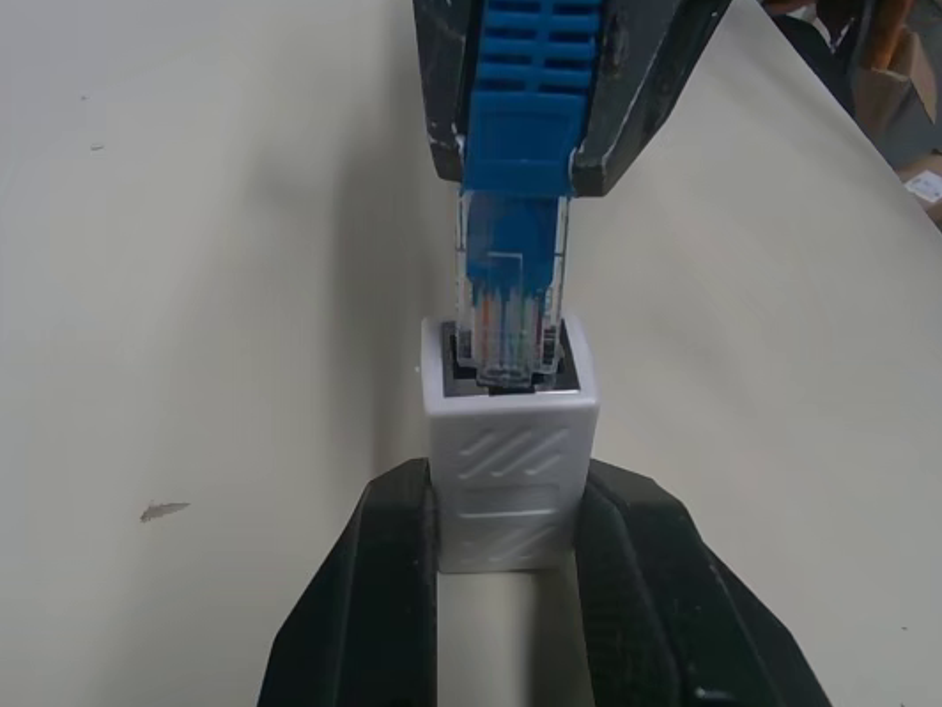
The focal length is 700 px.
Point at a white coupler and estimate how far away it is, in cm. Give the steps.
Location: (501, 470)
Edge pixels: (429, 448), (592, 442)
Span in pixels = sqrt((592 - 429)^2 + (448 - 442)^2) = 163 px
True span: about 1.9 cm
Depth = focal length * true span / span in pixels = 700 * 1.9 / 163 = 8.2 cm
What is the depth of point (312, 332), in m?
0.135
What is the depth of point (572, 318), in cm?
8.7
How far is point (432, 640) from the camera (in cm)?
6.4
